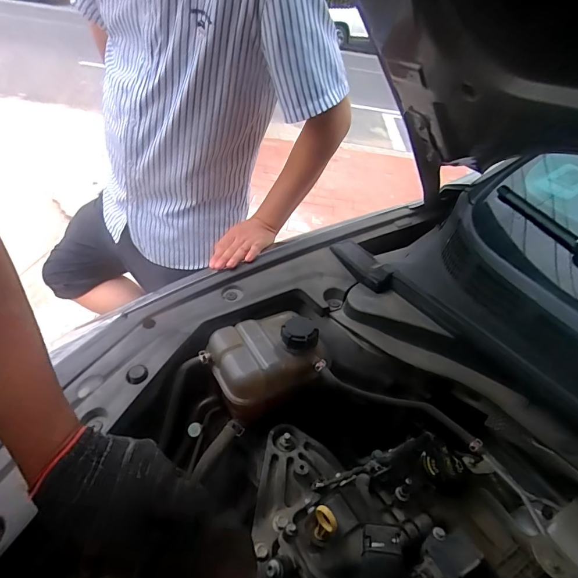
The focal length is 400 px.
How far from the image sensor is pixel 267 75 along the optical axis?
2.371ft

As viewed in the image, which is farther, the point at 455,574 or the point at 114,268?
the point at 114,268

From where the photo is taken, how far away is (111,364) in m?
0.569

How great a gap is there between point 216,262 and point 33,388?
1.376ft

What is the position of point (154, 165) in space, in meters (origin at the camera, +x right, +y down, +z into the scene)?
(-0.267, -0.245, 0.797)

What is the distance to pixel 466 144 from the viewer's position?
64.3 cm

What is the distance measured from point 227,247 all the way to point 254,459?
366 mm

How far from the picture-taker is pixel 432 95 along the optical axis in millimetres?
569

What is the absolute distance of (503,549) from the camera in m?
0.451

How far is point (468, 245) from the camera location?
2.131 ft

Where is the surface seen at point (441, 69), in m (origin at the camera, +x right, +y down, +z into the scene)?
(0.203, -0.293, 0.535)

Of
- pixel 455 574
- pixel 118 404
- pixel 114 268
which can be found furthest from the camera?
pixel 114 268

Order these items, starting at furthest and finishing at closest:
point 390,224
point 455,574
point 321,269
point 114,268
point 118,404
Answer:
point 114,268 → point 390,224 → point 321,269 → point 118,404 → point 455,574

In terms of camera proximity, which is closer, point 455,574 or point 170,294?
point 455,574

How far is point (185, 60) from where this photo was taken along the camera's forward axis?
0.689 meters

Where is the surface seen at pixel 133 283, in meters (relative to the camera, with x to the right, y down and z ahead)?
(-0.432, -0.015, 1.116)

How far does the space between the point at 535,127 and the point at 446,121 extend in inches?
5.00

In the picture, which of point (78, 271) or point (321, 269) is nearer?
point (321, 269)

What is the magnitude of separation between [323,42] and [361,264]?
0.367 m

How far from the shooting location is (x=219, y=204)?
870mm

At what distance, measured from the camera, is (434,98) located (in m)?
0.573

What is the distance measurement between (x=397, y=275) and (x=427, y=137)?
24.0 cm

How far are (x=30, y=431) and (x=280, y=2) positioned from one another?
0.660 metres
